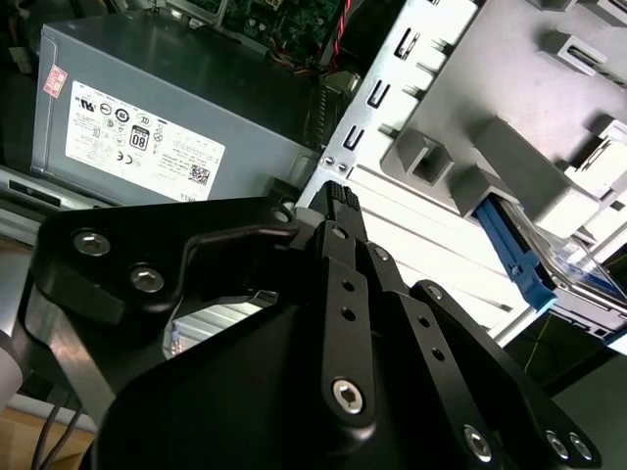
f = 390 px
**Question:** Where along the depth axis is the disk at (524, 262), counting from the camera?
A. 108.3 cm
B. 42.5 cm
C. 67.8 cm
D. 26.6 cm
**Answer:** D

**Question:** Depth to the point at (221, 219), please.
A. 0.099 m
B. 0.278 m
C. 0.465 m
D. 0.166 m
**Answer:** A

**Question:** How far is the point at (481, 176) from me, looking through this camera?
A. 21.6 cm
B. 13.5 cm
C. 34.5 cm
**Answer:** C

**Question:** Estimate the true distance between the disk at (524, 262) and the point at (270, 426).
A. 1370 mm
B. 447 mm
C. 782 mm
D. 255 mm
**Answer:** D

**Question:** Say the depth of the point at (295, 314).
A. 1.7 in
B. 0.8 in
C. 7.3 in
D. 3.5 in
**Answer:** D

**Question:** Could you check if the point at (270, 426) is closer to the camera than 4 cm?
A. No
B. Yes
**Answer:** A

